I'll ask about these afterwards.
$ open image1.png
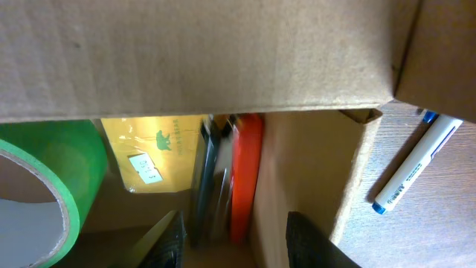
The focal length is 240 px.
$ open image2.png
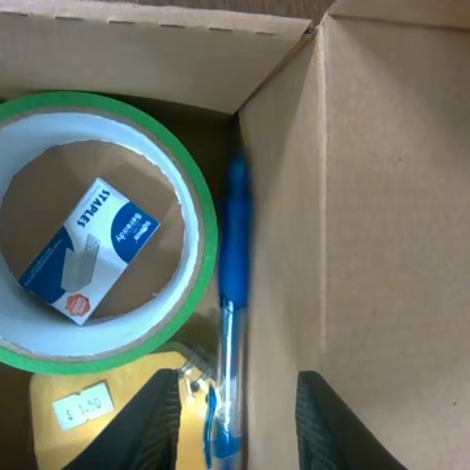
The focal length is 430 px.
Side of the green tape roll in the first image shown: left.
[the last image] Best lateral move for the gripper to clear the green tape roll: right.
